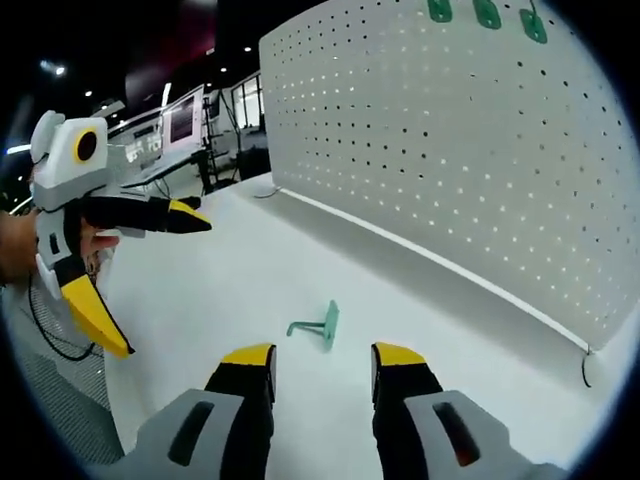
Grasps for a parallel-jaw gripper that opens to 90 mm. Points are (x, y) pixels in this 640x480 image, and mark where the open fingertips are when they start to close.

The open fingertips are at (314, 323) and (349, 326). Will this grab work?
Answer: Yes

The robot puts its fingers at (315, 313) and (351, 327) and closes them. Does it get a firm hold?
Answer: Yes

